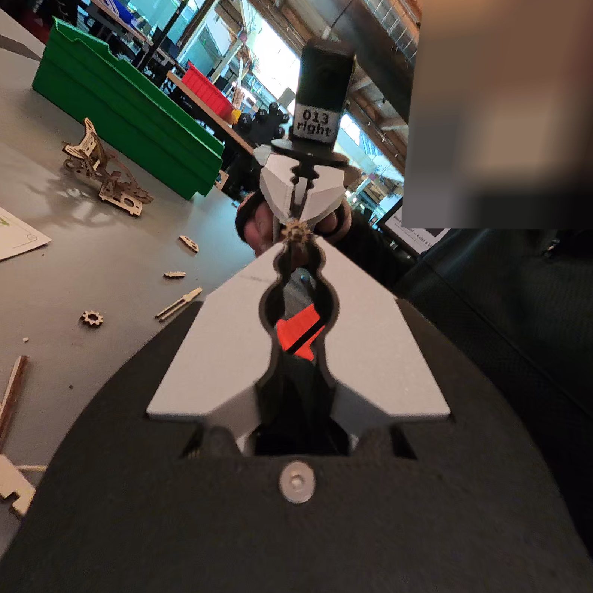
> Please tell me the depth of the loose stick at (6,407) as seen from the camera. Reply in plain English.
The loose stick at (6,407) lies at roughly 0.152m from the camera.
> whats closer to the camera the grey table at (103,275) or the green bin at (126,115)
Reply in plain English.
In the comparison between the grey table at (103,275) and the green bin at (126,115), the closer to the camera is the grey table.
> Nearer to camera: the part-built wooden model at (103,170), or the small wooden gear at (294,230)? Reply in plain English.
Looking at the part-built wooden model at (103,170) and the small wooden gear at (294,230), what sits nearer the lens is the small wooden gear.
